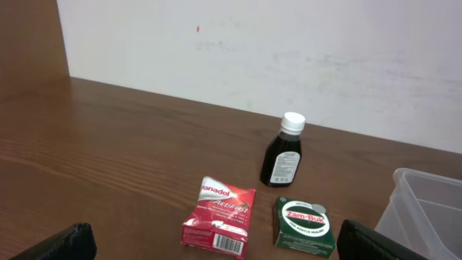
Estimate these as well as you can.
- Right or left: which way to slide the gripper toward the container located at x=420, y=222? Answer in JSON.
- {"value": "right"}
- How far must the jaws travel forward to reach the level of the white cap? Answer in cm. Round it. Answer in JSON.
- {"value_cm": 24}
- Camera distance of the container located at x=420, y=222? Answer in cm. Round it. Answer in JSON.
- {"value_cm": 22}
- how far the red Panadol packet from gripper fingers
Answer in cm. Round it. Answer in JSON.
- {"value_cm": 18}
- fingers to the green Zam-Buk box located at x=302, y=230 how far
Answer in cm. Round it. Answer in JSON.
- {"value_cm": 23}
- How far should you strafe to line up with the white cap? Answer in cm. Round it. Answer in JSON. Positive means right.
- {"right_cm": 11}
